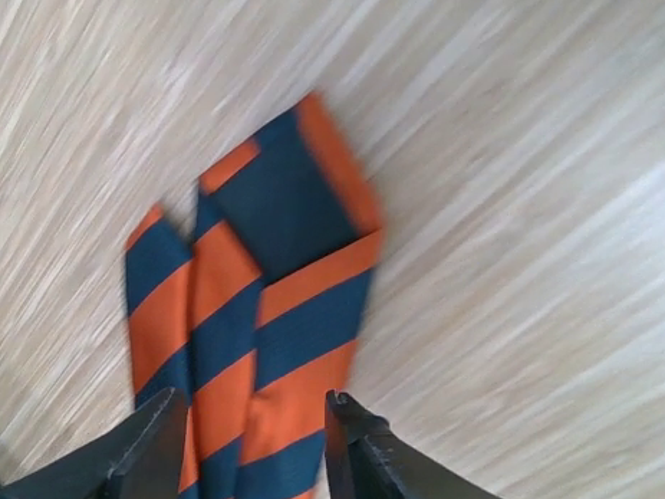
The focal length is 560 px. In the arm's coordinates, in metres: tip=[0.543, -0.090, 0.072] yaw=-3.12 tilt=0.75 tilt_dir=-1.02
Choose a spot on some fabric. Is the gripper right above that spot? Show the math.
Fabric: at (243, 317)
Going straight down, the gripper lands at: (315, 352)
Gap right in the image ≈ -0.027 m
Gap up in the image ≈ 0.010 m
Image right, in the arm's axes = (cos(yaw), sin(yaw)) = (cos(-3.12), sin(-3.12)) = (-1.000, -0.022)
Image up, in the arm's axes = (-sin(yaw), cos(yaw)) = (0.022, -1.000)
Move = gap right × image right + gap up × image up = -0.027 × (-1.000, -0.022) + 0.010 × (0.022, -1.000) = (0.027, -0.009) m
Goal = tip + move = (0.543, -0.090) + (0.027, -0.009) = (0.570, -0.099) m
Distance to move = √(0.027² + (-0.009)²) = 0.028 m
Lined up (within 0.02 m)? 0.028 ≥ 0.02, so no
